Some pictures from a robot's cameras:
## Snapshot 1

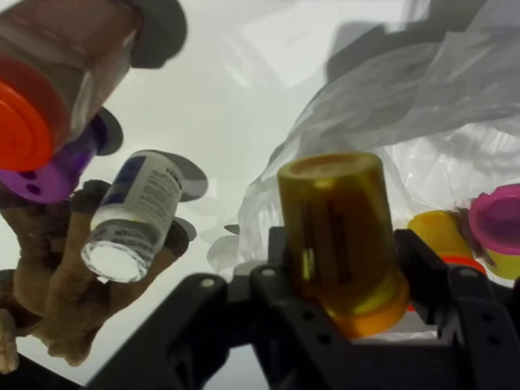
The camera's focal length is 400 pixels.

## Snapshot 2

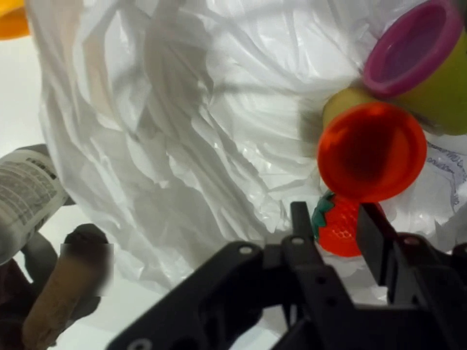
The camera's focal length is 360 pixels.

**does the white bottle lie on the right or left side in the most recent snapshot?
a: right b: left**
b

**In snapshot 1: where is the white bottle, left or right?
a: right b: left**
b

